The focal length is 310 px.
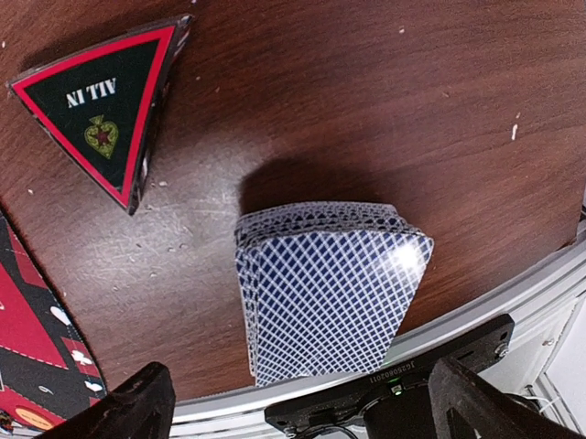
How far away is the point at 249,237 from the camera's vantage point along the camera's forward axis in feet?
0.316

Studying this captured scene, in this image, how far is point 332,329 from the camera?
0.390 feet

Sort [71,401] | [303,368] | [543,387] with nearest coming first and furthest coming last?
[303,368] < [71,401] < [543,387]

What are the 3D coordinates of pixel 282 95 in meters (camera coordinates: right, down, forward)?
(-0.005, -0.039, 0.094)

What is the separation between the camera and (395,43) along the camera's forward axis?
0.089 metres

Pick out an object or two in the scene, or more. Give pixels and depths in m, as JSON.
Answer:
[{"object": "triangular all-in marker", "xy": [101, 100], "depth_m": 0.076}]

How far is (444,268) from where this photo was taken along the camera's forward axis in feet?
0.487

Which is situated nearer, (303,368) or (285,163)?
(285,163)

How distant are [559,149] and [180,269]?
0.645 ft

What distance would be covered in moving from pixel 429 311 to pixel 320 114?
13.2 cm

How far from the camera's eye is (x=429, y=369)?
19.0 centimetres

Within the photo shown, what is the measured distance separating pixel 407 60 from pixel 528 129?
0.240ft

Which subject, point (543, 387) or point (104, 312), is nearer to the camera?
point (104, 312)

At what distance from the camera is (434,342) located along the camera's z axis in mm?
183

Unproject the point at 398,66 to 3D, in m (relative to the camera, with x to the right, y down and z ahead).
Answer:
(0.034, -0.051, 0.093)

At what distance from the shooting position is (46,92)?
0.230 ft

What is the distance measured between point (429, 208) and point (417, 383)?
13.2cm

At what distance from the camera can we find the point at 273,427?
22.1cm
